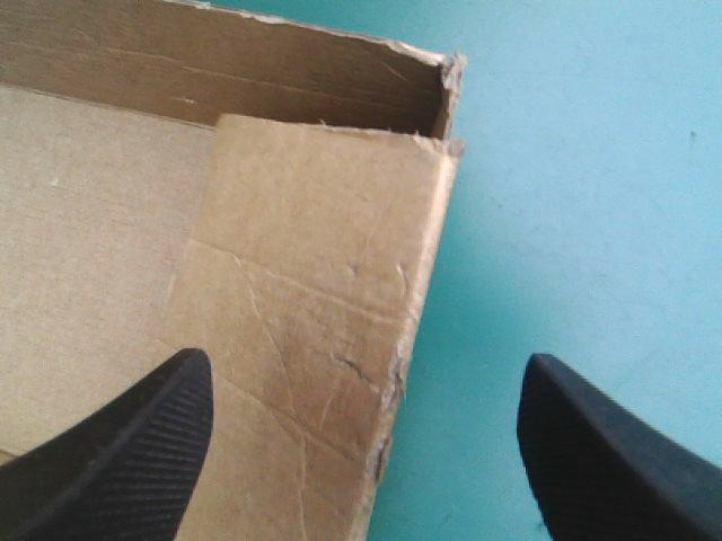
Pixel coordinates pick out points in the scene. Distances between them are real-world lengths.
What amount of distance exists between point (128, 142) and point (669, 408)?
262mm

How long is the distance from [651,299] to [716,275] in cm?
2.6

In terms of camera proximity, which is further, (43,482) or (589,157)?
(589,157)

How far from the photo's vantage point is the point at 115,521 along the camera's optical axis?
7.8 cm

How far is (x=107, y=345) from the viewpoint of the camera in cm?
26.4

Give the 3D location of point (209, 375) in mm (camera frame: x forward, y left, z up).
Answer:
(120, 32, -28)

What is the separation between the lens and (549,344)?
235mm

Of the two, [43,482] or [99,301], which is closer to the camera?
[43,482]

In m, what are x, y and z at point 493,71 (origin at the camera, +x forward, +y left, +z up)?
(0.242, -0.058, 0.075)

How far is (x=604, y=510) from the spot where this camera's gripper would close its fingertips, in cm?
5.2

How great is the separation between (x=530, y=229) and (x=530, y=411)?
0.447ft

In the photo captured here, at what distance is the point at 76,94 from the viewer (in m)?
0.26

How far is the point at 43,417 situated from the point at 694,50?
33.1 cm

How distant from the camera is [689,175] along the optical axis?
0.23m

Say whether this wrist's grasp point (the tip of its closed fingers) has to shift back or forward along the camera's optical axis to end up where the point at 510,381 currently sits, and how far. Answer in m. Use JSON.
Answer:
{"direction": "forward", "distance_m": 0.115}

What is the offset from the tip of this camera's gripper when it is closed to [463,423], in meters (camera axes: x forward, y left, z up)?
(0.118, -0.043, -0.045)

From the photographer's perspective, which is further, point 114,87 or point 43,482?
point 114,87

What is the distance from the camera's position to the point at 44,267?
0.27m

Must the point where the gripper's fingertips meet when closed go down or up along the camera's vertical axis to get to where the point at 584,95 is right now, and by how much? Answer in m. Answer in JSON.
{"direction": "up", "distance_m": 0.095}

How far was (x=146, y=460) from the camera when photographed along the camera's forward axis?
3.51 inches

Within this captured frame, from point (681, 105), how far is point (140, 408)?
0.756ft

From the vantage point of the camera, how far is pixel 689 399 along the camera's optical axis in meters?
0.23

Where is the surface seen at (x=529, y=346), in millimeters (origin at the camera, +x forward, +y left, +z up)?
(237, -72, -43)

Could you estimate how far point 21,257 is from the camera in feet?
0.89

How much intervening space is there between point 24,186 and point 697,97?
0.30 m
